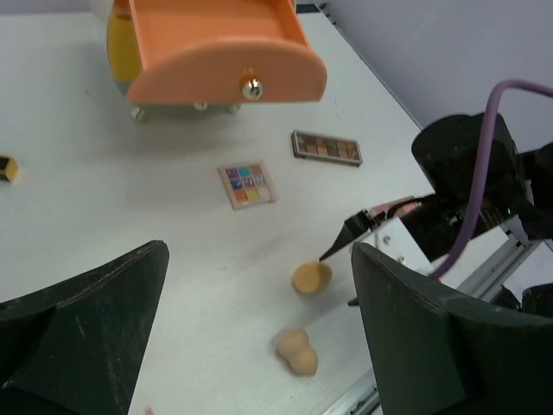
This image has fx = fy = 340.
What's the depth of the long brown palette @ (327, 148) in this frame in centimetres?
Answer:
around 59.4 cm
For this photo, is the surface at (89, 291) or the surface at (128, 17) closer to the camera?
Answer:
the surface at (89, 291)
Range to the surface at (199, 295) in centimetres?
Answer:
around 41.2 cm
